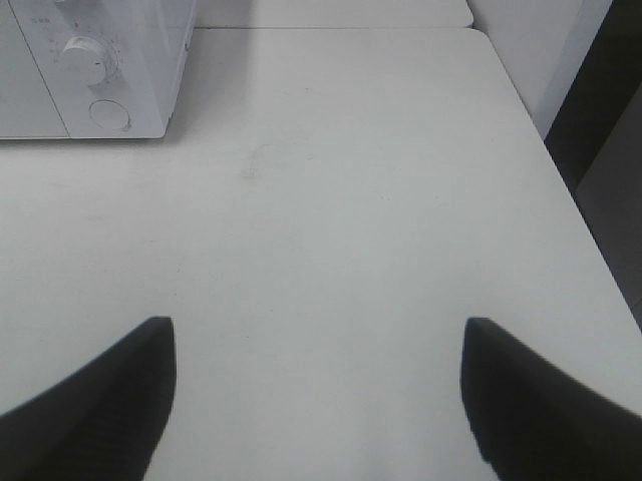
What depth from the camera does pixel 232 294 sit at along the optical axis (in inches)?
15.92

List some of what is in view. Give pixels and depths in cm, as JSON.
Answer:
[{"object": "microwave", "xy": [101, 60], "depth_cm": 42.2}]

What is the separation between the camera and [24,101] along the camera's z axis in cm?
46.7

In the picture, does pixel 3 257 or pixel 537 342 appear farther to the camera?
pixel 3 257

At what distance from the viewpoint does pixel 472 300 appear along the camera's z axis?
0.405 m

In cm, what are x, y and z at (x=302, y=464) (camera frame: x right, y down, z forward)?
(-1.2, 15.4, 32.1)

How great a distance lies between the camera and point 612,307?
404 millimetres

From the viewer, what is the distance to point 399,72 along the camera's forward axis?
62.3 centimetres

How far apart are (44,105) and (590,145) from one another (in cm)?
120.1

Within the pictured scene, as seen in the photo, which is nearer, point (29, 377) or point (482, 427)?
point (482, 427)

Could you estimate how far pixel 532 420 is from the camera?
0.090 metres

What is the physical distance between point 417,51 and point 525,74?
0.137 m

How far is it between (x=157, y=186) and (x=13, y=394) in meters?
0.211

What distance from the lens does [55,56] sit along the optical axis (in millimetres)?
434

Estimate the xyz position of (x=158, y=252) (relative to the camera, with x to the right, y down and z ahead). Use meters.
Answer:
(-0.139, 0.026, 0.431)

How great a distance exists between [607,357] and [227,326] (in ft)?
0.934

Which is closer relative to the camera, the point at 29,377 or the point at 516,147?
the point at 29,377

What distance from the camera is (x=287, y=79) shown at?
1.992 ft
